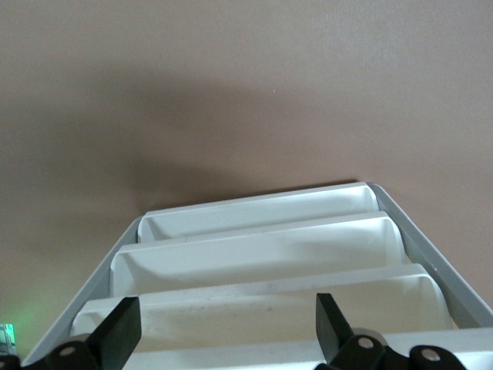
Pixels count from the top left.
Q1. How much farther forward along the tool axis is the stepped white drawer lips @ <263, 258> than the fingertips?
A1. 0.113 m.

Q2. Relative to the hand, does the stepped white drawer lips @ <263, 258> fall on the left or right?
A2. Right.

